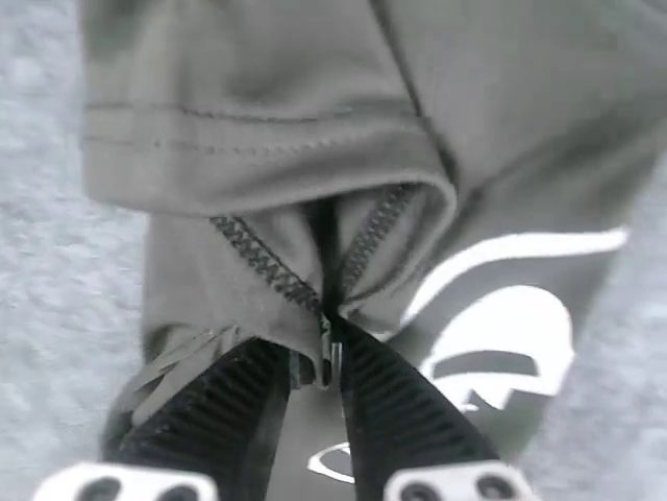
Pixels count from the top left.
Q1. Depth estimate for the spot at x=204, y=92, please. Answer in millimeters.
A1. Approximately 104 millimeters.

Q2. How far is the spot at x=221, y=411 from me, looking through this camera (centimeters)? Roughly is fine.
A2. Around 9 centimeters.

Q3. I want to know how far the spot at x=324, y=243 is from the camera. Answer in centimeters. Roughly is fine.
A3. Its depth is about 12 centimeters.

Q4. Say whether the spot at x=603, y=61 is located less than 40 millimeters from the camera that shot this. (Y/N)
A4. N

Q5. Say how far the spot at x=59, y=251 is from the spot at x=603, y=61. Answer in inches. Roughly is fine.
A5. It's about 6 inches.

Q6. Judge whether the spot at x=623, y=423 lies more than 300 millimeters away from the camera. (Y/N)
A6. N

